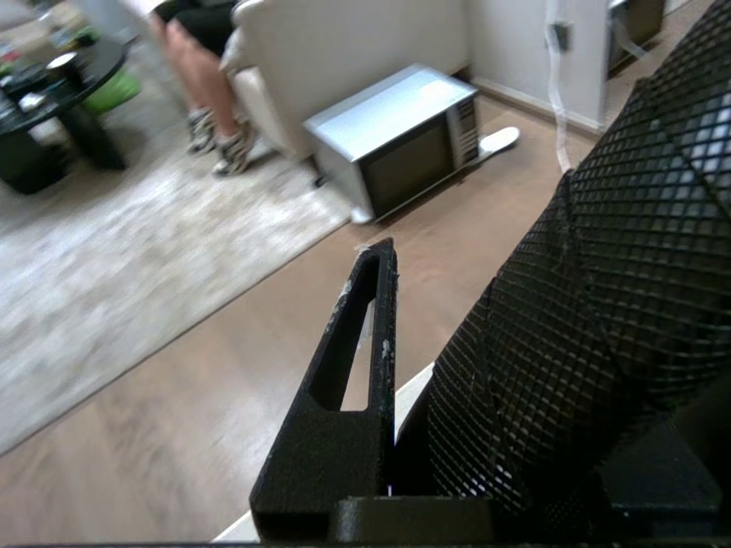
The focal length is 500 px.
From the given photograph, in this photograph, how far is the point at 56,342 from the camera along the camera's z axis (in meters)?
1.735

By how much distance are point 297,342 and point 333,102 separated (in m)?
0.850

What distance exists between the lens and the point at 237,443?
4.231 feet

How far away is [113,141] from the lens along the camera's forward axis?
8.986ft

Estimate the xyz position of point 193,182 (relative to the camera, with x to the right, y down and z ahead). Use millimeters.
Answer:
(-746, -403, 2236)

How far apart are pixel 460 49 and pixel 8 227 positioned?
2.144 m

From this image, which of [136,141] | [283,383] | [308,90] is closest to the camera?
[283,383]

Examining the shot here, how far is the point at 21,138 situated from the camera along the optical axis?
7.640 feet

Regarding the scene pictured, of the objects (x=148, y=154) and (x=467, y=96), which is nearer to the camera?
(x=467, y=96)

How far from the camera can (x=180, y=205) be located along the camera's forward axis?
7.019ft

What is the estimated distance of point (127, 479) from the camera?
4.286ft

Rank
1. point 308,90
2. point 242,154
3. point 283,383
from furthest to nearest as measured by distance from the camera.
point 242,154, point 308,90, point 283,383

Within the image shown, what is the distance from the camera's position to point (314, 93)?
5.525 feet

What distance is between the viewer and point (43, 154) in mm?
2428

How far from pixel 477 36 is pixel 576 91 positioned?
1.573 feet

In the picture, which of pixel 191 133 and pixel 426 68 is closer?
pixel 426 68

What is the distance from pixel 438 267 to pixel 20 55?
2.142 metres

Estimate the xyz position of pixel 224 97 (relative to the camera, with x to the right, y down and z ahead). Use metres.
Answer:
(-0.530, -0.673, 1.926)

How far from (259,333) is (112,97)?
2.172 m

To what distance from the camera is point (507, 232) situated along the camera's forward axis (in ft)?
4.916

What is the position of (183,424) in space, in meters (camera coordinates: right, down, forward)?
(-0.491, 0.409, 1.376)

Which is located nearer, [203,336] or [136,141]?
[203,336]

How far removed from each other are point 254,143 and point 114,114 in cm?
132.0
